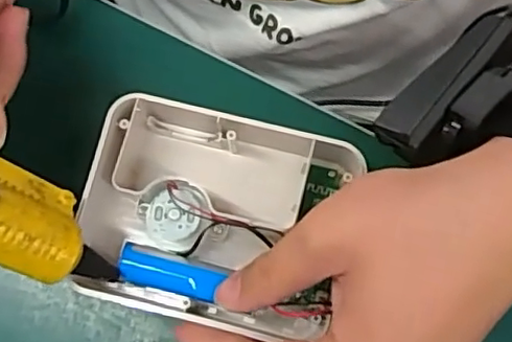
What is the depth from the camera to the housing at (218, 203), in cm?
31.7
